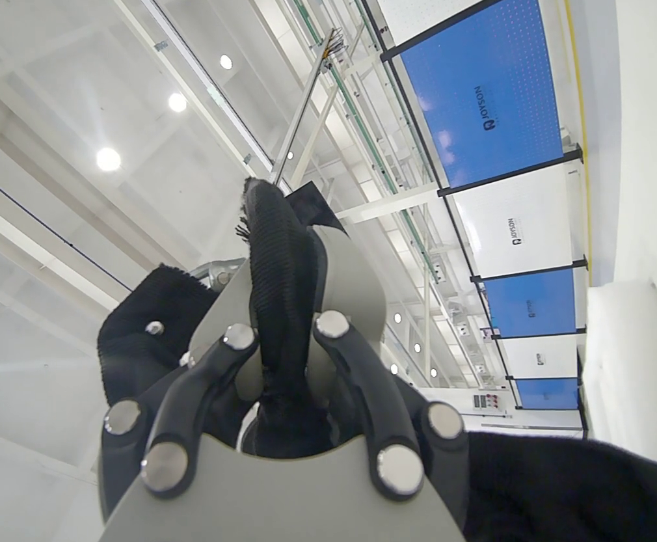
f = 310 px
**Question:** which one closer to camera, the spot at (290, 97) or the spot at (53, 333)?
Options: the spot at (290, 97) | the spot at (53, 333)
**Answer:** the spot at (53, 333)

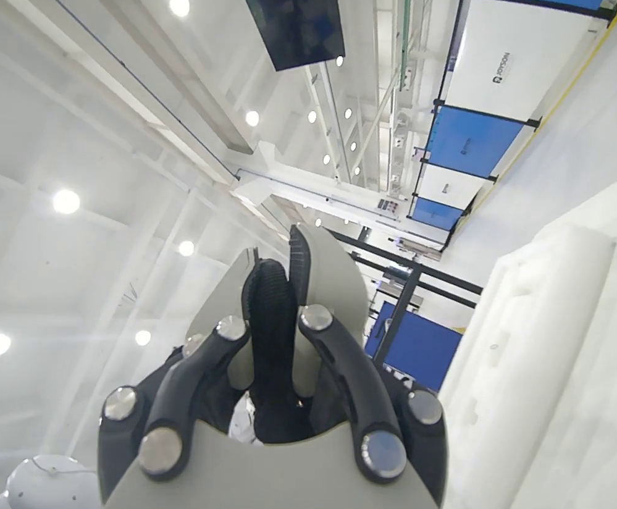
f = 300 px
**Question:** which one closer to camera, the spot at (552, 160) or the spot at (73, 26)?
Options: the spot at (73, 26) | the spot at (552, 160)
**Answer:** the spot at (73, 26)

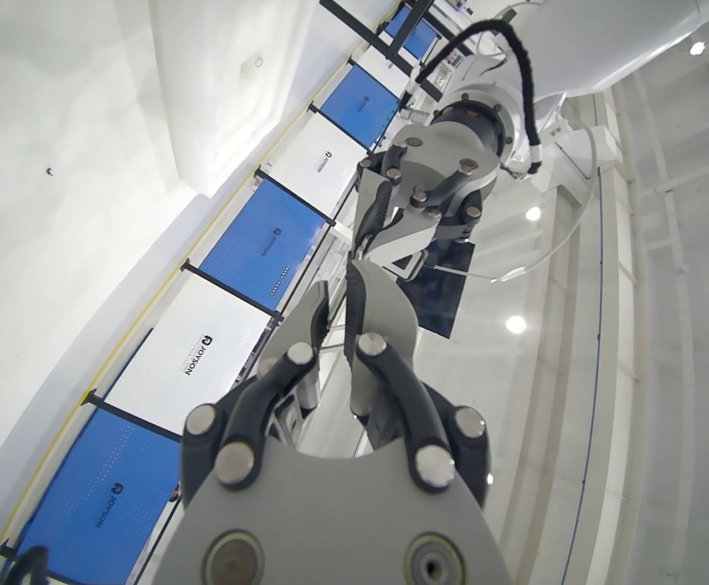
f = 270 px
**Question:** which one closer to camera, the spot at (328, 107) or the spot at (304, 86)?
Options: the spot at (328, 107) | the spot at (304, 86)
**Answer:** the spot at (304, 86)

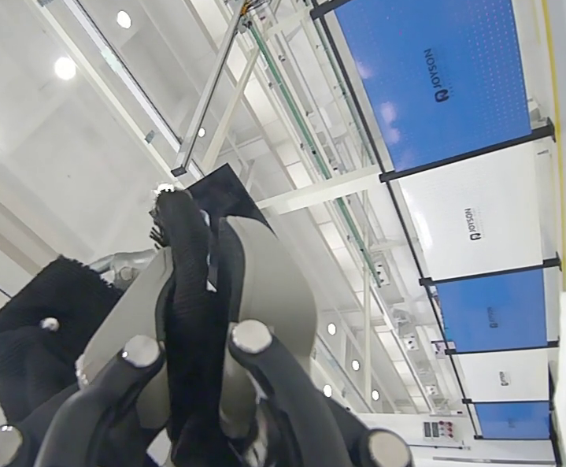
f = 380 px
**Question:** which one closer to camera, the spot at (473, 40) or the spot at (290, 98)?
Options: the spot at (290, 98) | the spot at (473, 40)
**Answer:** the spot at (473, 40)

